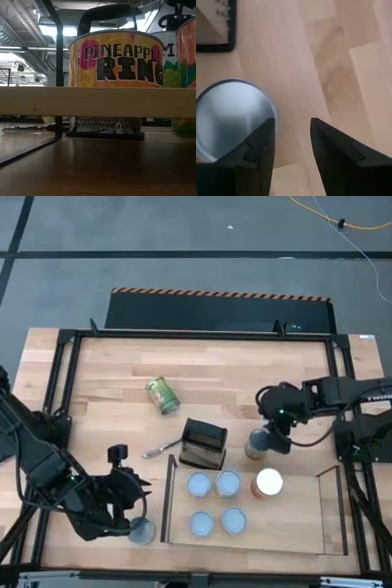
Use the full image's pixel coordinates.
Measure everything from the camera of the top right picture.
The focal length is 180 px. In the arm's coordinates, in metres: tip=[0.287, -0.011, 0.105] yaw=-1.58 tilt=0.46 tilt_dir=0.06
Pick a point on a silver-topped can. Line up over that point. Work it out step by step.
Silver-topped can: pixel (229, 121)
Spot straight below the gripper: (290, 120)
Gap right in the picture ≈ -0.047 m
Gap up in the picture ≈ 0.004 m
Picture right, in the arm's axes = (cos(yaw), sin(yaw)) = (cos(-1.58), sin(-1.58)) = (-0.009, -1.000)
Picture up, in the arm's axes = (-sin(yaw), cos(yaw)) = (1.000, -0.009)
Move = gap right × picture right + gap up × picture up = -0.047 × (-0.009, -1.000) + 0.004 × (1.000, -0.009) = (0.004, 0.047) m
Target = tip + move = (0.287, -0.011) + (0.004, 0.047) = (0.291, 0.036) m
Distance to move = √(0.004² + 0.047²) = 0.047 m
Lined up before moving (within 0.02 m)? 0.047 ≥ 0.02, so no
